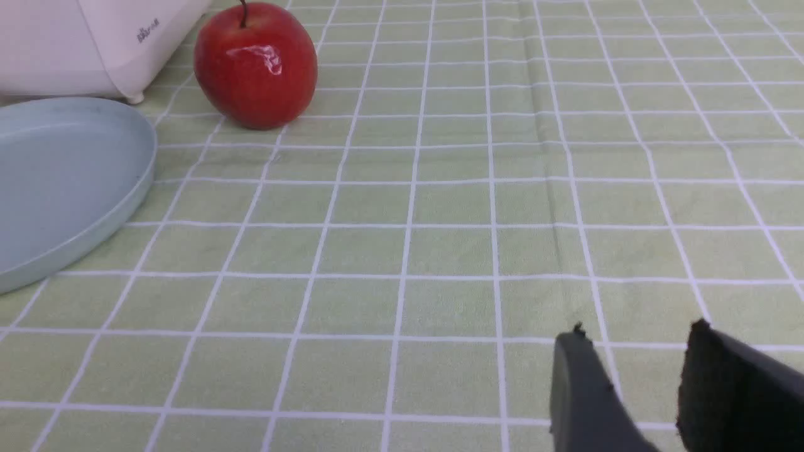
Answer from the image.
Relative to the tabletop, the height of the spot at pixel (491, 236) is 0.000 m.
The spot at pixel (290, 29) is 0.062 m above the tabletop.
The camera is 0.217 m above the tabletop.
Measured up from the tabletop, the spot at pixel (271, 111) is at 0.020 m.
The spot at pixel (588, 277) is 0.000 m above the tabletop.
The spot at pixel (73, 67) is 0.045 m above the tabletop.
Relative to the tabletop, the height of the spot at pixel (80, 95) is 0.021 m.
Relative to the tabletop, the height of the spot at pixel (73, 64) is 0.047 m.
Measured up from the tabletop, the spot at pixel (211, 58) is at 0.055 m.
